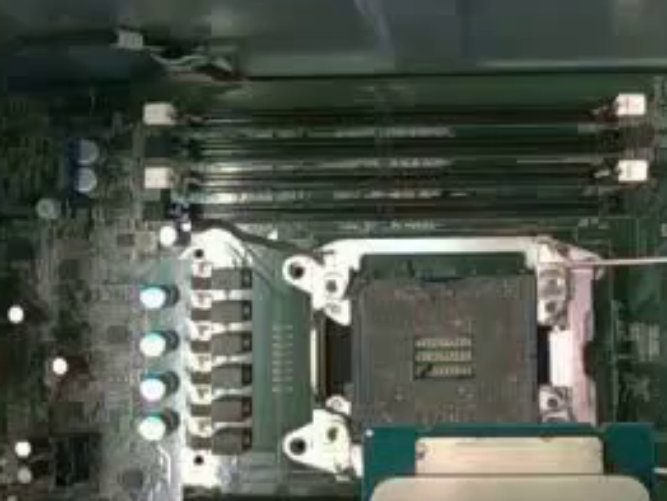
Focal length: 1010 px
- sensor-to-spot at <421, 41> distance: 11.2 inches
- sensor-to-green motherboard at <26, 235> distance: 13.5 inches
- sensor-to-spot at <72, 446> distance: 13.3 inches
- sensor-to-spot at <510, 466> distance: 6.2 inches
